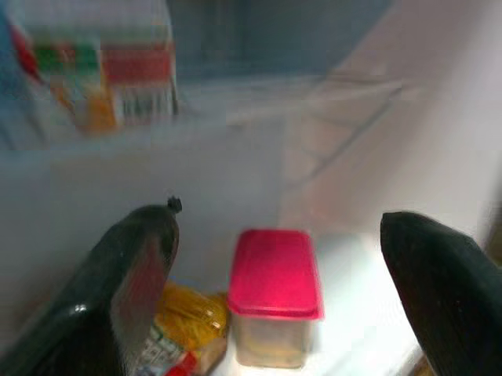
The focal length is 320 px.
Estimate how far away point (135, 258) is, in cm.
6.7
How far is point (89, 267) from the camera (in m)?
0.064
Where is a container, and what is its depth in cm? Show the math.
Pixel: (274, 293)
Edges: (228, 298), (321, 298)
Span in the image = 321 - 228 = 93 px
Actual span ≈ 5.6 cm
Distance from the camera = focal length × actual span / span in the image = 320 × 5.6 / 93 = 19.3 cm
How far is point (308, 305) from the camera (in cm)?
18.9
